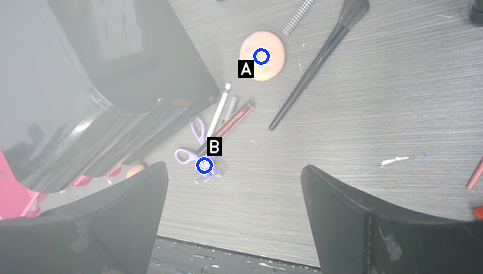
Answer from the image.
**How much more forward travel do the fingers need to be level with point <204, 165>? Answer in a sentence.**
Measured along the approach axis, the fingertips are short of point <204, 165> by 12.1 cm.

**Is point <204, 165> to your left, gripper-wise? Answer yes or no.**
Yes

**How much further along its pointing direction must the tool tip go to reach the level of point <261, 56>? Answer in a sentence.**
The approach depth from the fingertips to point <261, 56> is about 18.9 cm.

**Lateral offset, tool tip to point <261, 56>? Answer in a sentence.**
Taken left-right from the claw, point <261, 56> is located 3.2 cm to the right.

